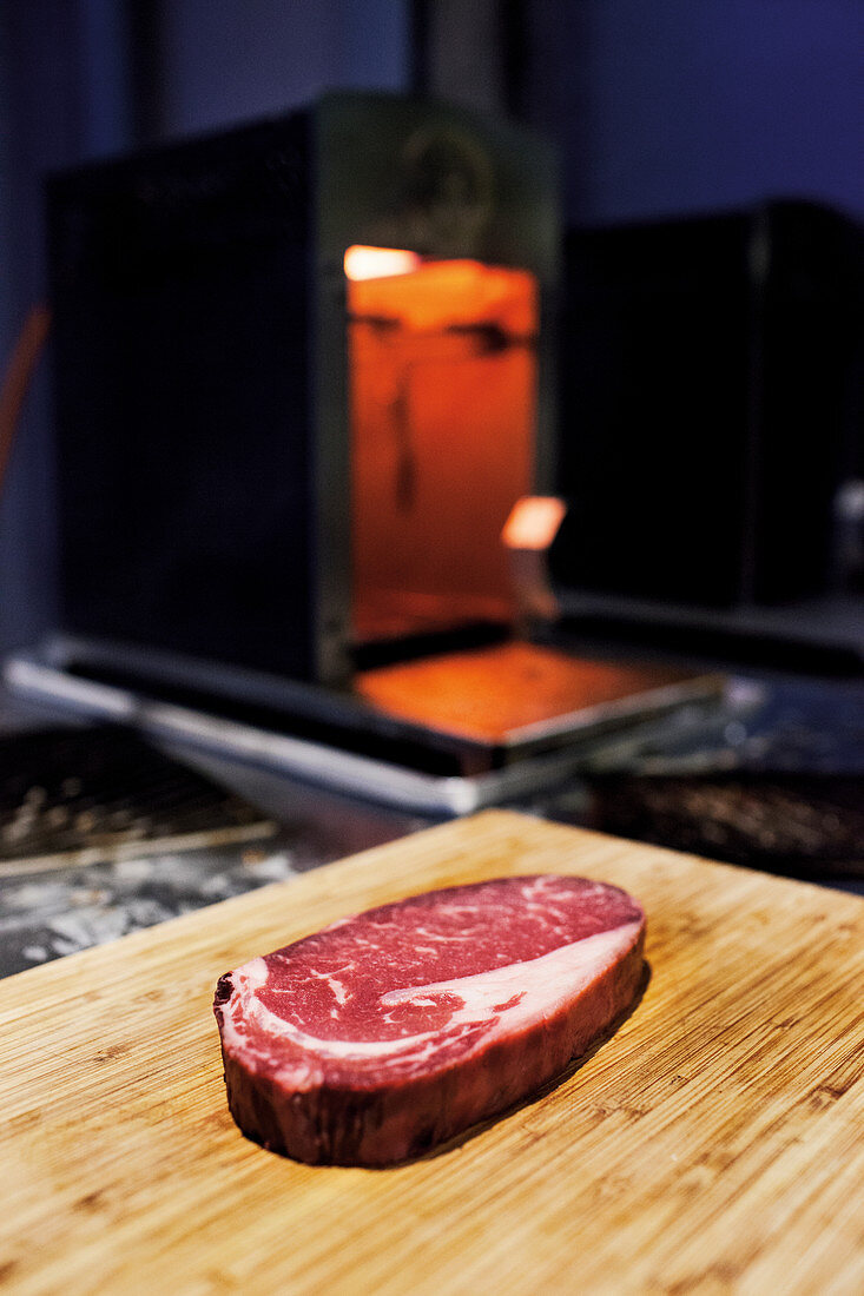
### Need depth of the point at (598, 971) from the camera. Give it in cm.
73.6cm

### Say the depth of the point at (843, 1004). Give it in cm.
75.8cm

### Straight-line distance, the raw steak at pixel (424, 1015) to the point at (598, 971), in cm?
7.4cm

### How far does the point at (369, 795) lie from the point of view of this shot, in cm?
99.5cm

